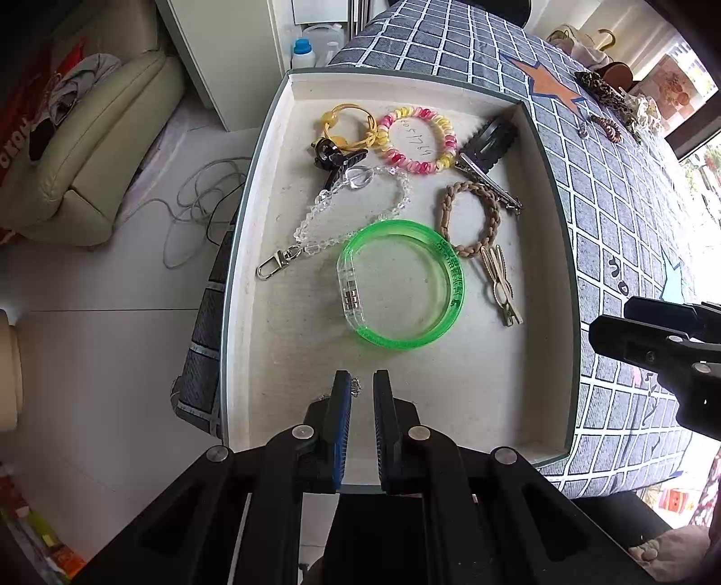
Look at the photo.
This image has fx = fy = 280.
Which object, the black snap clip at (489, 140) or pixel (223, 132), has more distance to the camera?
pixel (223, 132)

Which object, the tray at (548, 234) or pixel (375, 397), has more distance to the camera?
tray at (548, 234)

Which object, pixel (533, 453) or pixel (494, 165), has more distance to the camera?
pixel (494, 165)

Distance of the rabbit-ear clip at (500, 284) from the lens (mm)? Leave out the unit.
170

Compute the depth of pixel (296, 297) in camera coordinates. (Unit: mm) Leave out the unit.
169

